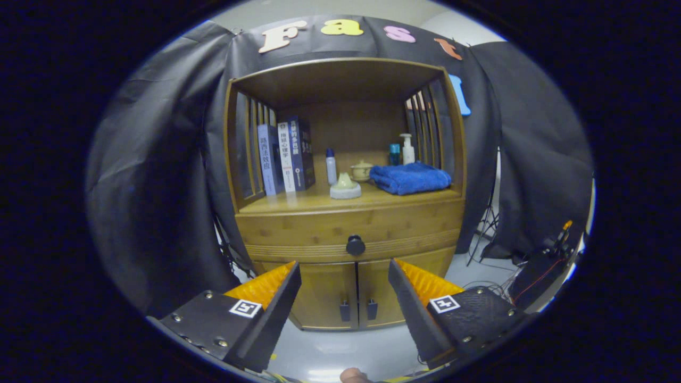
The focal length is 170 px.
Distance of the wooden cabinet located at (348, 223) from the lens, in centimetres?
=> I'd say 34.9 cm.
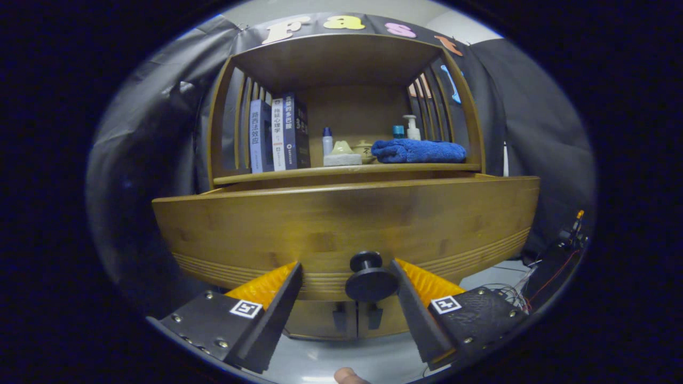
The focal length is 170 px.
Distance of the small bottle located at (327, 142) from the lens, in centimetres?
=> I'd say 50.0 cm.
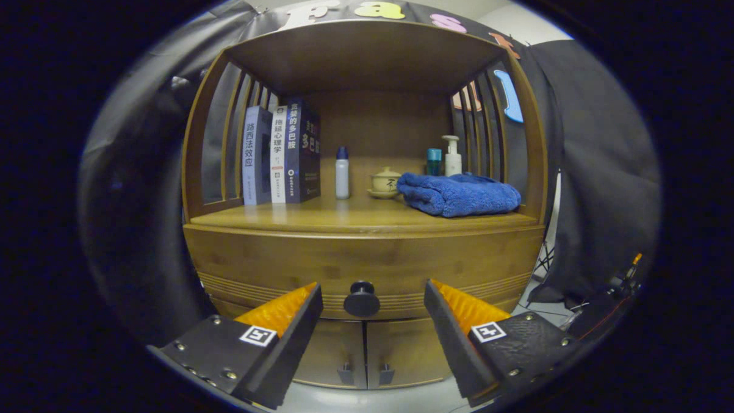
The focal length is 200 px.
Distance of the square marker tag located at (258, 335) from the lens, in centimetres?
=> I'd say 6.0 cm.
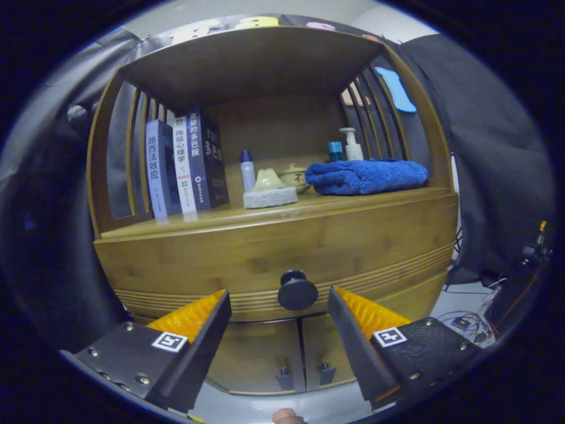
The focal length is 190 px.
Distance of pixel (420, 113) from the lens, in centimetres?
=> I'd say 22.6 cm.
